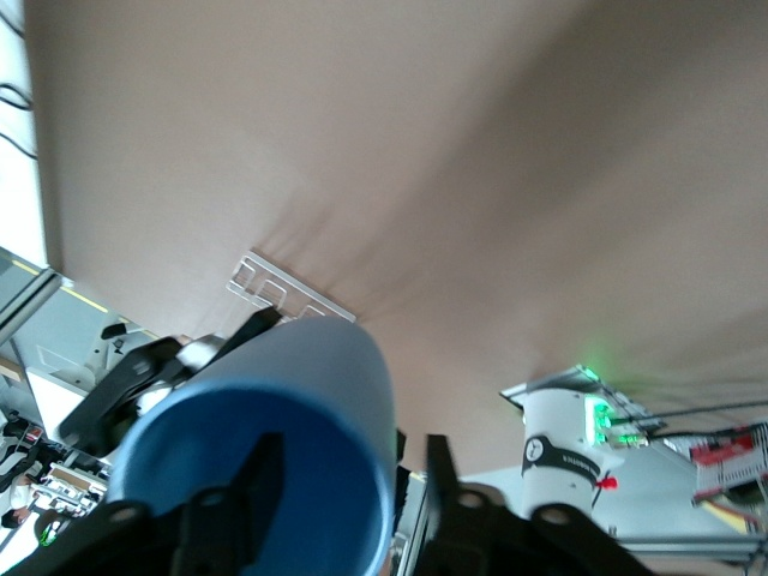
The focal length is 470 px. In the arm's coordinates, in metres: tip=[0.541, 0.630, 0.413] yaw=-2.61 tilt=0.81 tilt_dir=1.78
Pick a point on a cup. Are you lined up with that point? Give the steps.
Cup: pixel (325, 384)
Going straight down, the gripper lands at: (380, 390)
Offset right in the image ≈ -0.009 m
Offset up in the image ≈ 0.039 m
Image right, in the arm's axes = (cos(yaw), sin(yaw)) = (cos(-2.61), sin(-2.61)) = (-0.862, -0.507)
Image up, in the arm's axes = (-sin(yaw), cos(yaw)) = (0.507, -0.862)
Move = offset right · image right + offset up · image up = -0.009 · (-0.862, -0.507) + 0.039 · (0.507, -0.862) = (0.028, -0.029) m
New position = tip + move = (0.541, 0.630) + (0.028, -0.029) = (0.569, 0.601) m
Length of the move = √(0.028² + (-0.029)²) = 0.040 m
Lined up (within 0.02 m)? 0.040 ≥ 0.02, so no
